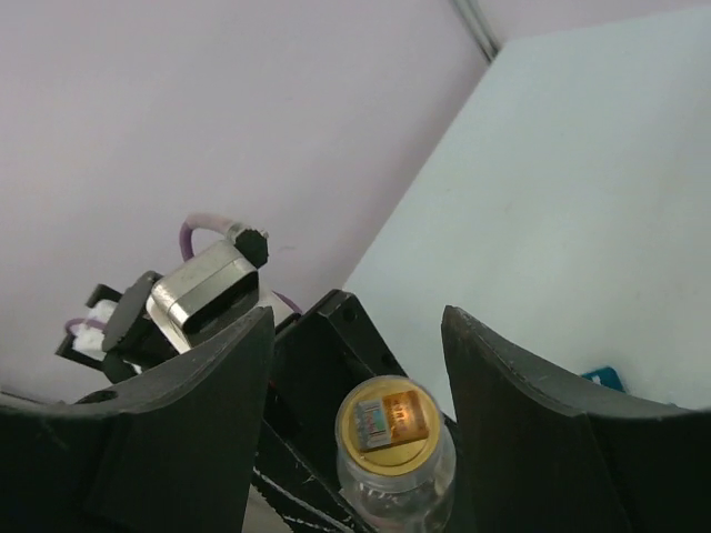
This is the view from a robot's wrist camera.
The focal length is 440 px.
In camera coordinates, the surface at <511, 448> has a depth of 8.2 cm.
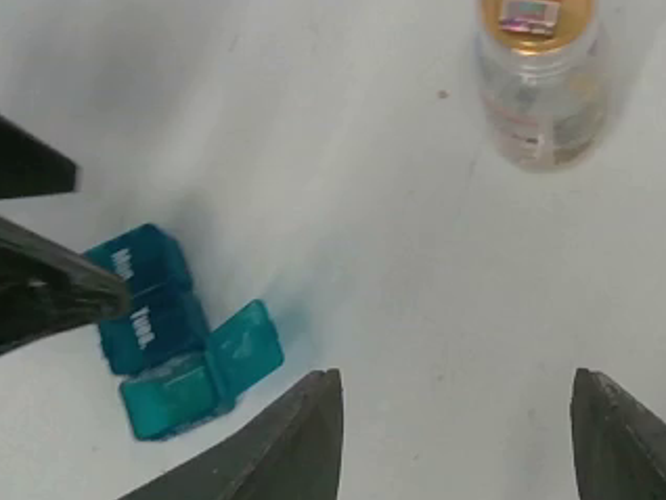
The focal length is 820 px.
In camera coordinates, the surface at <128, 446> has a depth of 36.7 cm.
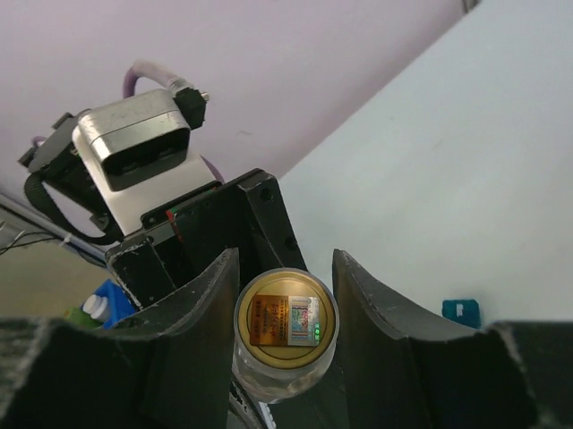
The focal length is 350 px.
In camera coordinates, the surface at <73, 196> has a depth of 23.8 cm.
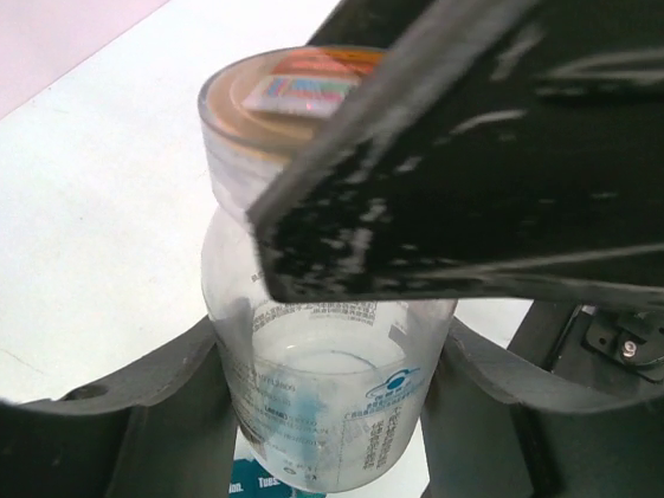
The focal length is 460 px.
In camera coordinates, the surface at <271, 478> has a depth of 36.2 cm.
